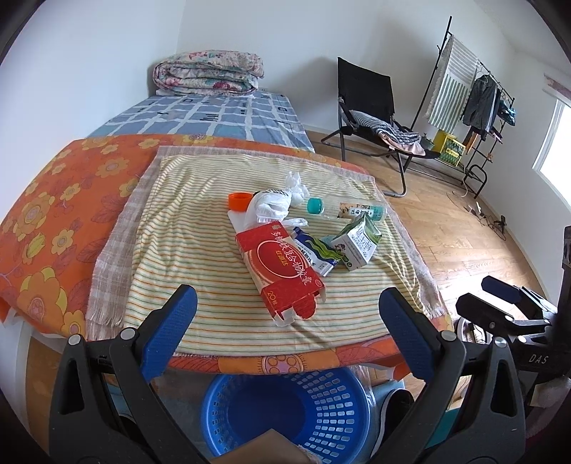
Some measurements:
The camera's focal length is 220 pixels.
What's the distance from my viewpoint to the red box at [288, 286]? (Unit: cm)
approx. 28.0 centimeters

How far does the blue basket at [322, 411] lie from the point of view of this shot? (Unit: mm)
approx. 345 millimeters

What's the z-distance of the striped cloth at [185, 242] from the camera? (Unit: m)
approx. 0.328 meters

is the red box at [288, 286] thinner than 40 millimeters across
no

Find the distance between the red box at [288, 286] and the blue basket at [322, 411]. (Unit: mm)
approx. 339 millimeters

